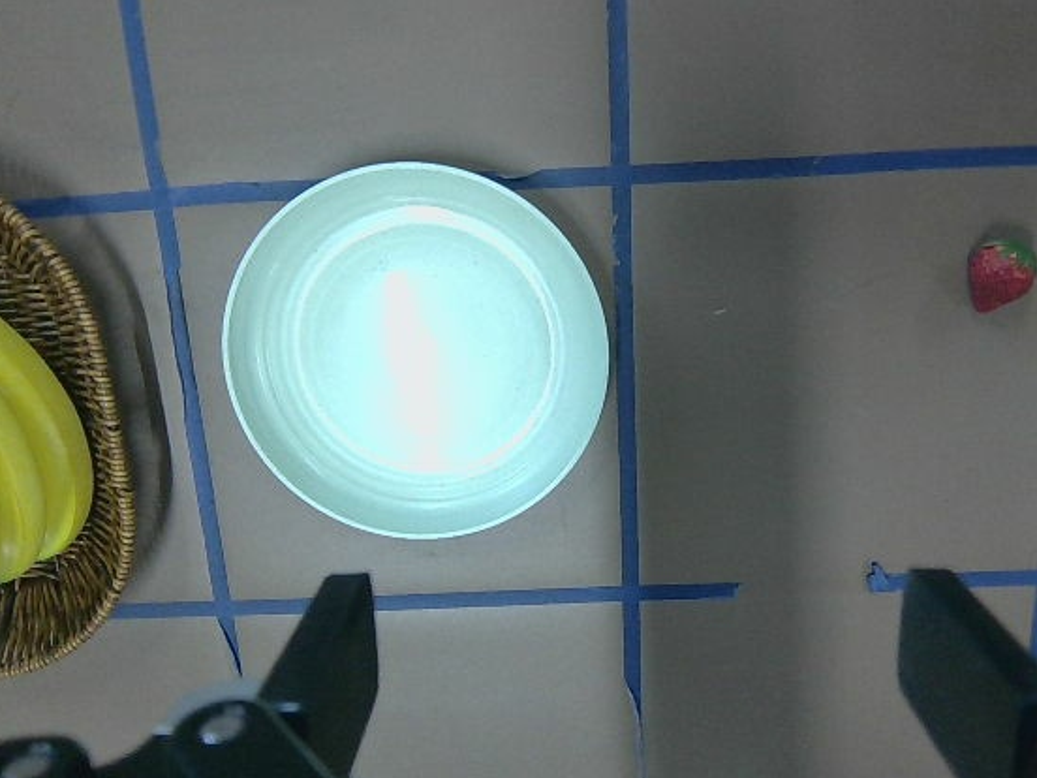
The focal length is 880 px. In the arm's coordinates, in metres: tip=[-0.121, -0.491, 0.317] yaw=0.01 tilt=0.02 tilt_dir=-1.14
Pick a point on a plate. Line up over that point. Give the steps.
Plate: at (417, 335)
Going straight down, the gripper lands at: (603, 328)
Gap right in the image ~ -0.098 m
Gap up in the image ~ -0.005 m
Image right, in the arm's axes = (cos(yaw), sin(yaw)) = (cos(0.01), sin(0.01)) = (1.000, 0.010)
Image up, in the arm's axes = (-sin(yaw), cos(yaw)) = (-0.010, 1.000)
Move = gap right * image right + gap up * image up = -0.098 * (1.000, 0.010) + (-0.005) * (-0.010, 1.000) = (-0.098, -0.006) m
Target = tip + move = (-0.121, -0.491) + (-0.098, -0.006) = (-0.219, -0.497) m
Length of the move = sqrt((-0.098)**2 + (-0.006)**2) = 0.098 m
Lined up to begin with (within 0.02 m)? 0.098 >= 0.02, so no
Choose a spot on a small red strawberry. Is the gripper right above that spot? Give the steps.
Small red strawberry: at (1002, 265)
Going straight down, the gripper lands at: (603, 328)
Gap right in the image ~ 0.197 m
Gap up in the image ~ 0.030 m
Image right, in the arm's axes = (cos(yaw), sin(yaw)) = (cos(0.01), sin(0.01)) = (1.000, 0.010)
Image up, in the arm's axes = (-sin(yaw), cos(yaw)) = (-0.010, 1.000)
Move = gap right * image right + gap up * image up = 0.197 * (1.000, 0.010) + 0.030 * (-0.010, 1.000) = (0.197, 0.032) m
Target = tip + move = (-0.121, -0.491) + (0.197, 0.032) = (0.076, -0.459) m
Length of the move = sqrt(0.197**2 + 0.032**2) = 0.200 m
Lined up (within 0.02 m)? 0.200 >= 0.02, so no
